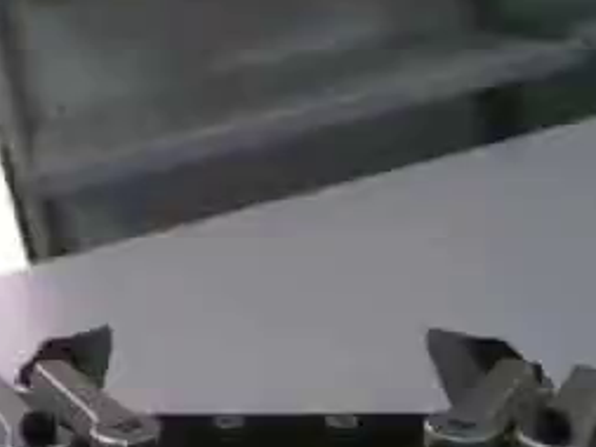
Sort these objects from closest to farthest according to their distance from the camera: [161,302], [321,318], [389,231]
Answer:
[321,318], [161,302], [389,231]

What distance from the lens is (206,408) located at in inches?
14.82

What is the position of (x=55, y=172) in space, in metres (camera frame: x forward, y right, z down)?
(1.091, -0.350, -0.073)

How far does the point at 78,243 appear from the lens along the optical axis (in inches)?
58.99

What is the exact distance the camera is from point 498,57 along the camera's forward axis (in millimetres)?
1306

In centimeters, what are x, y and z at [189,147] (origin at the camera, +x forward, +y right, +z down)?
(113.2, -16.1, -11.3)

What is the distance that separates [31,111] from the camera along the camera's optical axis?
141.6cm

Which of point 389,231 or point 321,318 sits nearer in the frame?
point 321,318

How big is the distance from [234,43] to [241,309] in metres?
1.11

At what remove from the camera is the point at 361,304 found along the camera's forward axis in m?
0.45

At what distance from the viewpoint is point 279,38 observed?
152.1 cm

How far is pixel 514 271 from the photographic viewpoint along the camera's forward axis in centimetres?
46.0

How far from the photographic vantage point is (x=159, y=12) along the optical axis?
143.3 centimetres

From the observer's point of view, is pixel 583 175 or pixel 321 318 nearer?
pixel 321 318

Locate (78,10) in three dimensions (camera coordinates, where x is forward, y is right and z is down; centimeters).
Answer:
(138.7, -40.8, -39.6)

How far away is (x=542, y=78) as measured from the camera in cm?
149.0

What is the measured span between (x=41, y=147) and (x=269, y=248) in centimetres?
80.7

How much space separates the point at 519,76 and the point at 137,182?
72.1 centimetres

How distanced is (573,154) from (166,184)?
1.01 metres

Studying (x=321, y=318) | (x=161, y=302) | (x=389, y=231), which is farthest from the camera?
(x=389, y=231)

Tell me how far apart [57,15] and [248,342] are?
112.9cm

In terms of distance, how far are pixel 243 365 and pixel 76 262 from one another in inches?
8.82
